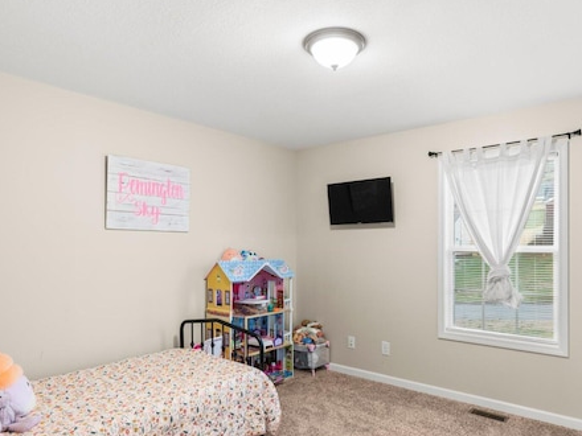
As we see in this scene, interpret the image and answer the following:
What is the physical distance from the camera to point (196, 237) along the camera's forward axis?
3801 mm

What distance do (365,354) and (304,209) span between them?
1.66 m

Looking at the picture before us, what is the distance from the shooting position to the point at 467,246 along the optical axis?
11.7 feet

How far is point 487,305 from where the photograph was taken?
3441mm

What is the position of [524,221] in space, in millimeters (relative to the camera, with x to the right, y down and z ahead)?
(1769, 28, 3164)

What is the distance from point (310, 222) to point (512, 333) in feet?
7.34

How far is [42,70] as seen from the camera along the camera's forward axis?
2732mm

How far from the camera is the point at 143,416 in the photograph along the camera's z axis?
2.17 m

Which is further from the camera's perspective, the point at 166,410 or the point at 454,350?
the point at 454,350

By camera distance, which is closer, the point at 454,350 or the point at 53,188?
the point at 53,188

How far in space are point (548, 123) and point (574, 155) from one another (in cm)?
31

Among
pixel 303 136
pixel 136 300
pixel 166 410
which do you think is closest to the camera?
pixel 166 410

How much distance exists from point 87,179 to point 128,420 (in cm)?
176

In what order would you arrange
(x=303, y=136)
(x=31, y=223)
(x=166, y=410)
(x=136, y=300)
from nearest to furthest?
(x=166, y=410) → (x=31, y=223) → (x=136, y=300) → (x=303, y=136)

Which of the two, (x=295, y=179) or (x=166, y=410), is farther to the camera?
(x=295, y=179)

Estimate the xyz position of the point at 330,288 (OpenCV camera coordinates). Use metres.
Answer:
(0.41, 0.75, 4.43)

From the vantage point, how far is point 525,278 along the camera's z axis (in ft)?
10.6

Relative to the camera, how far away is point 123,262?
3.29 metres

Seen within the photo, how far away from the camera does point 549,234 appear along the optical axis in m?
3.16

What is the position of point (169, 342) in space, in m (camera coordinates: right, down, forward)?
(-1.00, 1.05, 3.55)

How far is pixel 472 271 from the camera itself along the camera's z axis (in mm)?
3541

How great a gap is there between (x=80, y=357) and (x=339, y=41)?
2.66 metres

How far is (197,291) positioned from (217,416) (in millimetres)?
1457
